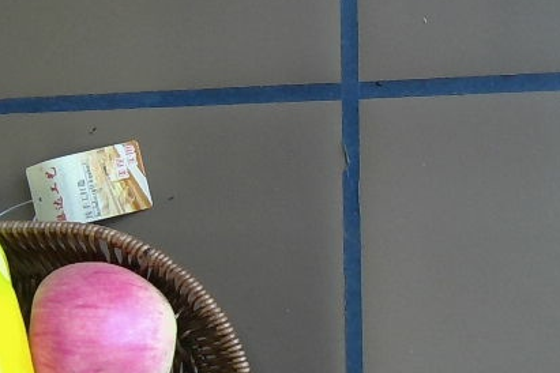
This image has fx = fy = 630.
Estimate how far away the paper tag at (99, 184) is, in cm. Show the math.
Actual size ≈ 7.2 cm
Endpoints: (31, 200), (144, 174)
Size in pixels = sqrt((144 - 31)^2 + (200 - 174)^2) = 116 px
Distance = focal length * actual size / size in pixels = 630 * 7.2 / 116 = 39.1 cm
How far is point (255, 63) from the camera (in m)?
0.370
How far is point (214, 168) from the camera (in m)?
0.375
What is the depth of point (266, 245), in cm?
37.3
